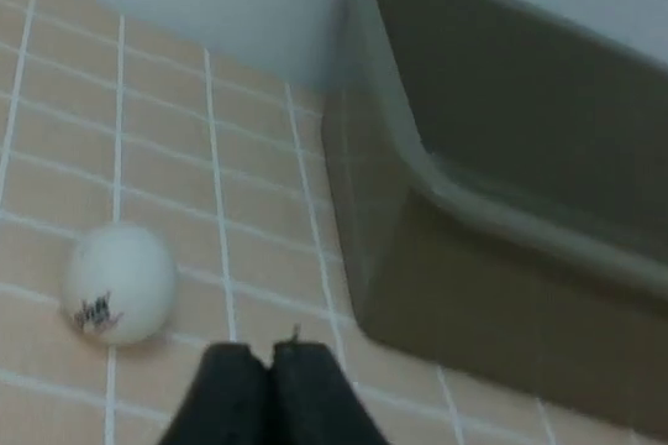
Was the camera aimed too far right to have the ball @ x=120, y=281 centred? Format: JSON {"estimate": "yes"}
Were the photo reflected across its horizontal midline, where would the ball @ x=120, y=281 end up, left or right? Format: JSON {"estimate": "left"}
